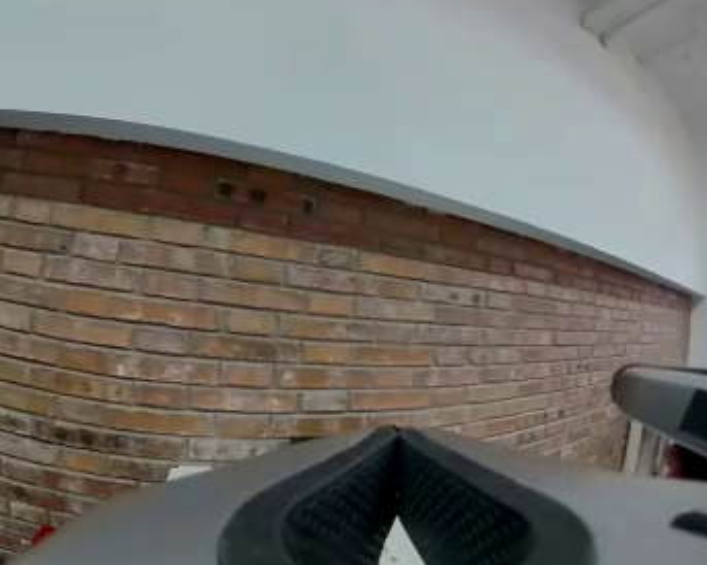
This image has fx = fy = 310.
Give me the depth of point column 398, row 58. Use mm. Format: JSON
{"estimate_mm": 702}

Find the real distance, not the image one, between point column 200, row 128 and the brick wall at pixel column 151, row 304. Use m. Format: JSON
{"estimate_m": 0.374}

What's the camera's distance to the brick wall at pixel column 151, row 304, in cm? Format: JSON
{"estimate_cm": 62.5}

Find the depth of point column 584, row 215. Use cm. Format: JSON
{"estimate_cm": 93.6}

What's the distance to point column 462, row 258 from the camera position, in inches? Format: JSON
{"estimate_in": 35.3}

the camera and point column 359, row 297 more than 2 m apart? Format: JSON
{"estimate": false}

